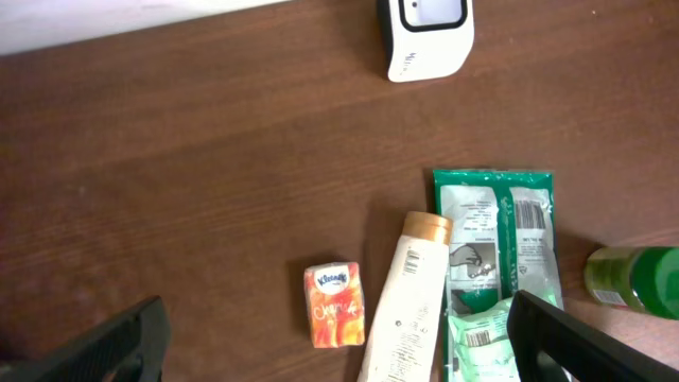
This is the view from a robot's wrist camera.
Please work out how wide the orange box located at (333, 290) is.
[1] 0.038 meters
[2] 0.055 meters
2
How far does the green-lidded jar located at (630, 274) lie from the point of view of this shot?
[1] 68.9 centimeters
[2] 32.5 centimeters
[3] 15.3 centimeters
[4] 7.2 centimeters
2
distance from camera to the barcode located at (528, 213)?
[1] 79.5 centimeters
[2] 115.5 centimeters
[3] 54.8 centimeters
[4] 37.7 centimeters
4
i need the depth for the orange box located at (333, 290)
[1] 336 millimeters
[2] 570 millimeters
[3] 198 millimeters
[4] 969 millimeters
1
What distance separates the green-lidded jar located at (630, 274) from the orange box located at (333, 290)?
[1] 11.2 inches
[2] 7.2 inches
1
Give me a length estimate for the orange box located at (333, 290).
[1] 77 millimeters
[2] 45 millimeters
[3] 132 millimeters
1
